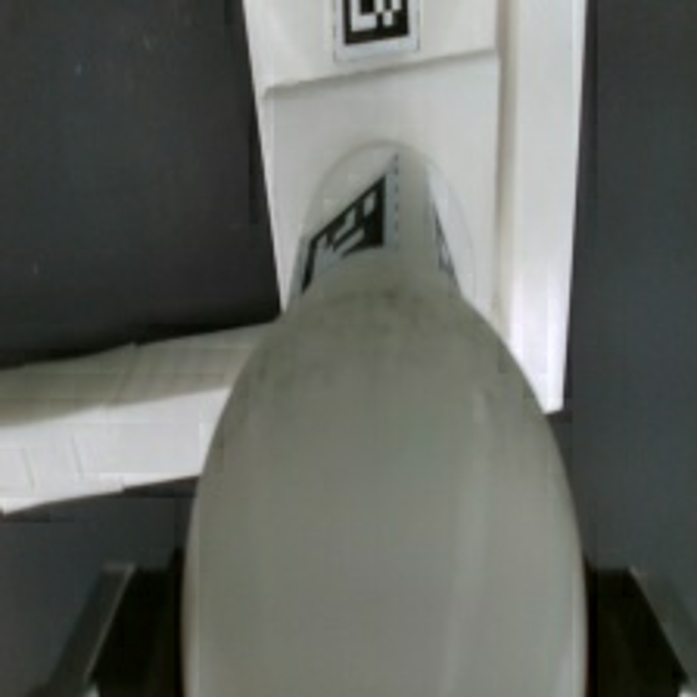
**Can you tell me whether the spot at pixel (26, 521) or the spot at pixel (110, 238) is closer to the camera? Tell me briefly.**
The spot at pixel (110, 238) is nearer.

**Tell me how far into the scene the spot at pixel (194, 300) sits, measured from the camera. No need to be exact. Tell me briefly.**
Maybe 20 cm.

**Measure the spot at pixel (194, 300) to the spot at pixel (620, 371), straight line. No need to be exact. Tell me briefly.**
Close to 18 cm.

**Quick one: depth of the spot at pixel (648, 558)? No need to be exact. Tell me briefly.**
24 cm, roughly.

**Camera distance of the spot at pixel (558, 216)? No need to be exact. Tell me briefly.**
About 17 cm.

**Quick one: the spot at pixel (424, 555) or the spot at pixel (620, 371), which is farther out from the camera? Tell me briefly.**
Looks like the spot at pixel (620, 371).

